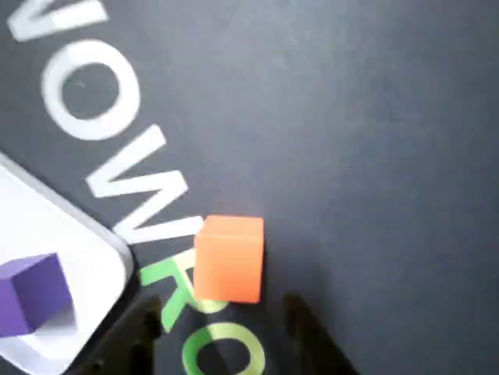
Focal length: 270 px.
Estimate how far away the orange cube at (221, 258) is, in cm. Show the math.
Actual span: about 2.5 cm
Edge pixels: (195, 257), (263, 260)
Span in the image = sqrt((263 - 195)^2 + (260 - 257)^2) = 68 px
Depth = focal length * actual span / span in the image = 270 * 2.5 / 68 = 9.9 cm
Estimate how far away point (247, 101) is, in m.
0.111
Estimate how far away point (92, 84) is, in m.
0.110
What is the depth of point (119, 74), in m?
0.109
